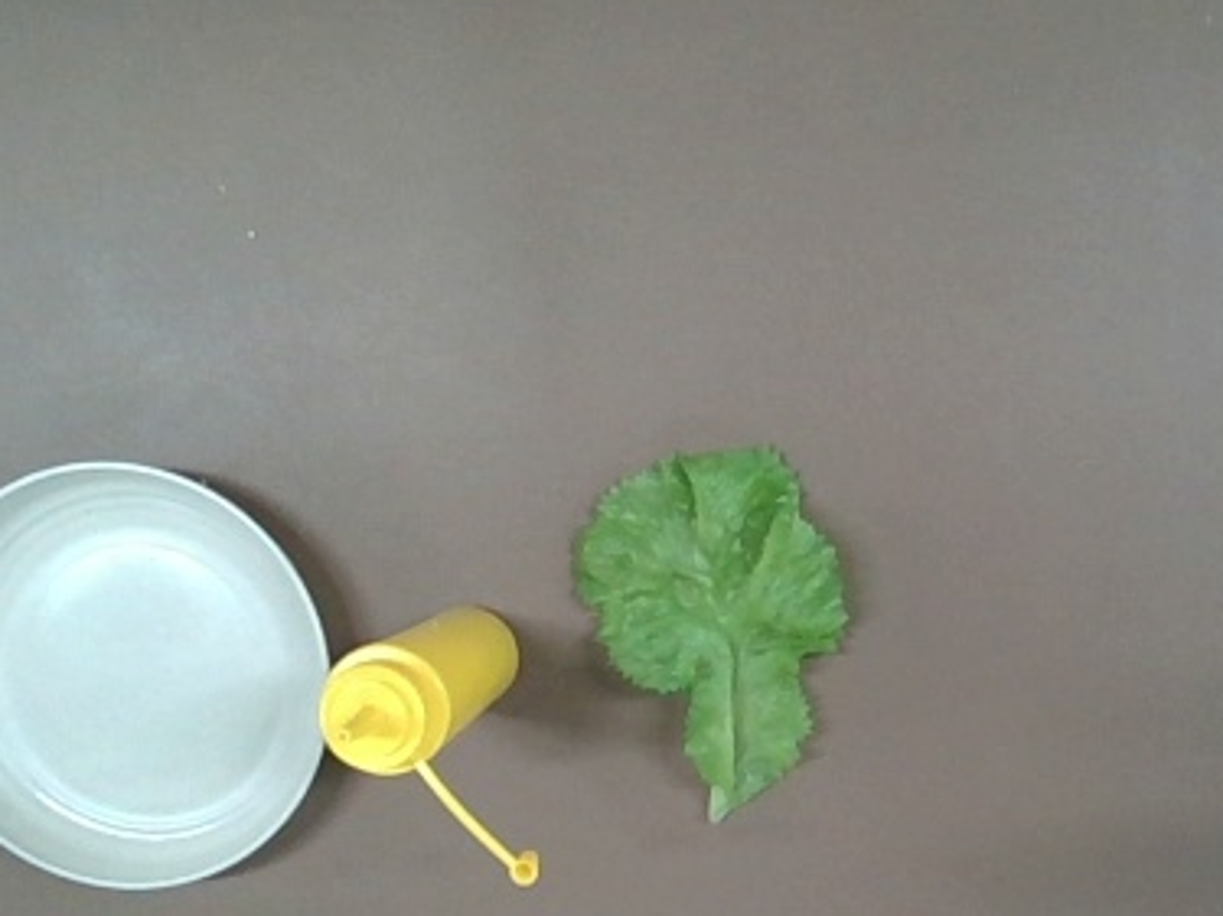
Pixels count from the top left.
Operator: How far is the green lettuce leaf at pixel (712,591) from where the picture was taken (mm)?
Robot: Approximately 568 mm.
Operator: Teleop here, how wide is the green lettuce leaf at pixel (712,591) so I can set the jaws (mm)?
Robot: The green lettuce leaf at pixel (712,591): about 108 mm.
